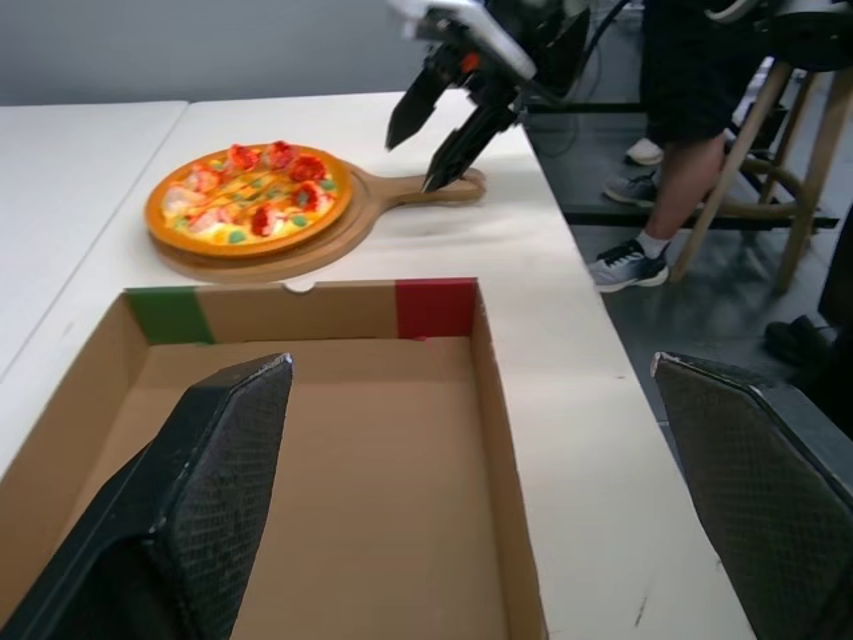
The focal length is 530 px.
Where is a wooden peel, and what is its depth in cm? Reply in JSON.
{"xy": [377, 194], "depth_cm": 46.0}
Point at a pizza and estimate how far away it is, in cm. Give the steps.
Position in the image: (244, 200)
Edge pixels: (150, 205), (349, 192)
Size in pixels = √((349 - 150)² + (205 - 192)²) = 199 px
Actual size ≈ 15.5 cm
Depth = focal length × actual size / size in pixels = 530 × 15.5 / 199 = 41.3 cm
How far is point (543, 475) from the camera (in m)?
0.27
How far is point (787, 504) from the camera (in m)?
0.07
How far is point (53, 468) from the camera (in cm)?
25.0
